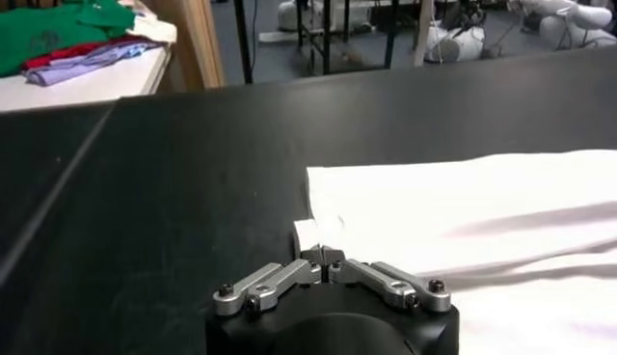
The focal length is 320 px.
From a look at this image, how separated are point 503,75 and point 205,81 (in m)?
0.785

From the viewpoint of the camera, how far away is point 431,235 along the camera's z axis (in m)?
0.272

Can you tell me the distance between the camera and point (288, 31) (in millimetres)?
3623

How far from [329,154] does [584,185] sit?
10.32 inches

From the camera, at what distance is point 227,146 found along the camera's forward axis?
40.8cm

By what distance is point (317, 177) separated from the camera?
0.344 meters

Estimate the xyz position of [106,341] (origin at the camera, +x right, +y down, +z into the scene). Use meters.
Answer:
(-0.144, 0.115, 0.223)

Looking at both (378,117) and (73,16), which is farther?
(73,16)

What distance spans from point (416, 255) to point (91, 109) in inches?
20.51

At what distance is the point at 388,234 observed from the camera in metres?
0.274

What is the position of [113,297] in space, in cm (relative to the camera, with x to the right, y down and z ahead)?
(-15.5, 9.4, 24.8)

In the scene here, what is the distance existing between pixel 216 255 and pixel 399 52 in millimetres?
3157

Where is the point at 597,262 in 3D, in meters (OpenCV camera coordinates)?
(0.233, 0.068, 0.254)

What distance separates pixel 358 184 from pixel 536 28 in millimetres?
2029

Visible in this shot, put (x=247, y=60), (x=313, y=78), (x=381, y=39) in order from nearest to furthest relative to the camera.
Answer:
1. (x=313, y=78)
2. (x=247, y=60)
3. (x=381, y=39)

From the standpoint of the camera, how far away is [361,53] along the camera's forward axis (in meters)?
3.026

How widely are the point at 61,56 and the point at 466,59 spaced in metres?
2.822

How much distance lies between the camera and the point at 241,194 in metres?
0.337

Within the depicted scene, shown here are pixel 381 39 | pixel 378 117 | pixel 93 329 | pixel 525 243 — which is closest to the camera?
pixel 93 329

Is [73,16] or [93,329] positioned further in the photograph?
[73,16]

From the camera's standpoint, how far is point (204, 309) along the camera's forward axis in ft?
0.786

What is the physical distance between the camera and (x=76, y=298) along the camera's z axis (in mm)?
248

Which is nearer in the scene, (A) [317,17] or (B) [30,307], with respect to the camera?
(B) [30,307]
